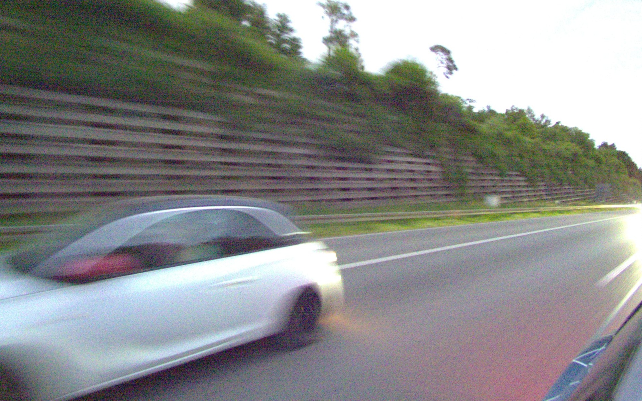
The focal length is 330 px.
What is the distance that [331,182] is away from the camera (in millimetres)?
18646

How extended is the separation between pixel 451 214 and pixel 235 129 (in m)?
12.6

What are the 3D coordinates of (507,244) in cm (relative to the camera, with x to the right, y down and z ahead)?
(592, 144, 1031)

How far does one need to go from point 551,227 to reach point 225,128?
1644 centimetres

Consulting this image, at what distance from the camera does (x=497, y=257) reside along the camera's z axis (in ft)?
26.8

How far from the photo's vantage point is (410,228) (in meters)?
15.3

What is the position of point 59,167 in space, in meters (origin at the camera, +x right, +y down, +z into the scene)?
(-8.45, -0.92, 10.88)

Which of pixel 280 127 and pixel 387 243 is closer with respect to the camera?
pixel 387 243

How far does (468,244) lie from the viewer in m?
10.2

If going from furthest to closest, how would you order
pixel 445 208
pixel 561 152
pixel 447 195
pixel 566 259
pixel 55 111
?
pixel 561 152
pixel 447 195
pixel 445 208
pixel 55 111
pixel 566 259

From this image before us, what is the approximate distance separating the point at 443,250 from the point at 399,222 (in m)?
7.10

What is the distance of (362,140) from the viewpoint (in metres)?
20.7

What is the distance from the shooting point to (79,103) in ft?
38.3

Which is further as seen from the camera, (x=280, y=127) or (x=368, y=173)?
(x=368, y=173)

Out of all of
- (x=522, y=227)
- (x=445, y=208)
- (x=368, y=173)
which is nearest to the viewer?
(x=522, y=227)

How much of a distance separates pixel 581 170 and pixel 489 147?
37.2 m

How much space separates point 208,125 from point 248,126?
1.95 meters

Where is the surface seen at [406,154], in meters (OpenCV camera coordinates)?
(6.49, -2.92, 23.97)

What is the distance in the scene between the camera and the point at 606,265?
727cm

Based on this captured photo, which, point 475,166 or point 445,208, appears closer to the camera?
point 445,208

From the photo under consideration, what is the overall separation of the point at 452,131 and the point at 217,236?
29.1 metres

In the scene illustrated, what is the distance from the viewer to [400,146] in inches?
927

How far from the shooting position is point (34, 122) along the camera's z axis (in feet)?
35.3
